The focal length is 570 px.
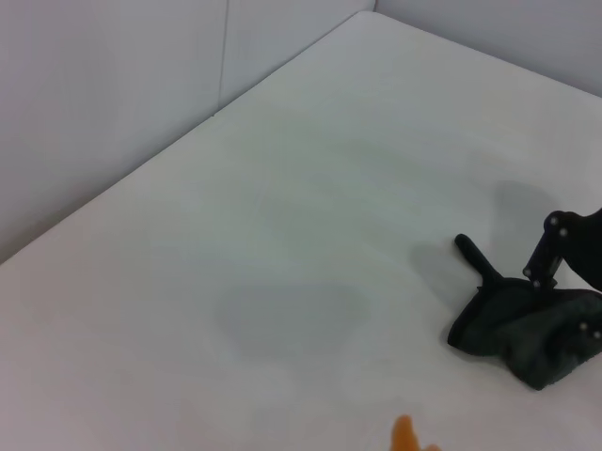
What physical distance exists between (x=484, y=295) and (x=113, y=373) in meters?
0.272

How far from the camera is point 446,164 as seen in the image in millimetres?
582

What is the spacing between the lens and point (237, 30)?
542 mm

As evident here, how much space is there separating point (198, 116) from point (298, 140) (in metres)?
0.100

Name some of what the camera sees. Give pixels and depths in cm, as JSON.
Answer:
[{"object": "grey wall", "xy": [114, 85], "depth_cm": 42.5}]

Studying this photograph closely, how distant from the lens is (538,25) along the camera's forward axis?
74.9 centimetres

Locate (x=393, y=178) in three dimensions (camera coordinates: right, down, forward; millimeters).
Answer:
(95, -47, 550)

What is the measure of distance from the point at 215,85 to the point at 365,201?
0.185m

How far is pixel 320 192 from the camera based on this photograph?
0.517 m

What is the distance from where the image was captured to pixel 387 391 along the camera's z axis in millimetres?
381

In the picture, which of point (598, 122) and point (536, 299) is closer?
point (536, 299)

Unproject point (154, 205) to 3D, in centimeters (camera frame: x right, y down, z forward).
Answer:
(-11.4, -1.9, 46.7)

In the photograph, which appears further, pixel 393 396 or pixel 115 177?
pixel 115 177

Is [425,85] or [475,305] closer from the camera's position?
[475,305]

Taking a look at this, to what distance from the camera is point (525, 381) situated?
1.322 feet

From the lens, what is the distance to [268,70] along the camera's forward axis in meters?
0.645

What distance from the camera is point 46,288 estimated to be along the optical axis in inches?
15.48

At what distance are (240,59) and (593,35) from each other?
461 millimetres
